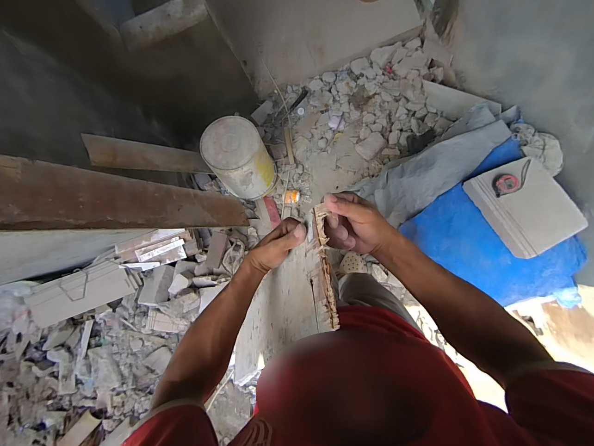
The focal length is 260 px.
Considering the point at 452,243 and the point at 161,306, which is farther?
the point at 161,306

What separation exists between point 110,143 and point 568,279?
181.8 centimetres

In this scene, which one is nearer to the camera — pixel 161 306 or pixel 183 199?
pixel 183 199

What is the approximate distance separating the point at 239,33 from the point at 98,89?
907mm

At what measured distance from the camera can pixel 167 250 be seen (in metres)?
1.402

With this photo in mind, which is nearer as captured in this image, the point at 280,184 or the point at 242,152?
the point at 242,152

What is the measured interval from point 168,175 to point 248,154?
501mm

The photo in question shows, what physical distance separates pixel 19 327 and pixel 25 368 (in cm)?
27.4

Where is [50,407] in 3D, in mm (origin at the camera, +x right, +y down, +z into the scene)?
(-1486, 1110, 1570)

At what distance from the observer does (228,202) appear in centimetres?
140.4

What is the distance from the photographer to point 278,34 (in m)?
1.570

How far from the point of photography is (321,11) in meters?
1.575

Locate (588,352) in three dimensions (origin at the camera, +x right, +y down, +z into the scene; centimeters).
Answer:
(125.4, 55.6, 112.2)

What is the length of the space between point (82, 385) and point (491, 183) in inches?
92.78

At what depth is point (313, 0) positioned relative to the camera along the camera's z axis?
160.0cm

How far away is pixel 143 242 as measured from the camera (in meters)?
1.401

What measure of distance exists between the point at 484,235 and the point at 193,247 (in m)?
1.318

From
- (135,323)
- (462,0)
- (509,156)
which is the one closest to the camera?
(509,156)

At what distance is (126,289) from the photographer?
5.084 feet

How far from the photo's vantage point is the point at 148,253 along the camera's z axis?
1406mm

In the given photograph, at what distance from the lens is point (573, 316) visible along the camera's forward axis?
1131 mm

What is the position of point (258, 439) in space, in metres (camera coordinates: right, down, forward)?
(-0.033, 0.187, 0.225)

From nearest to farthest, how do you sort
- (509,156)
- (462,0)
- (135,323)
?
(509,156)
(462,0)
(135,323)
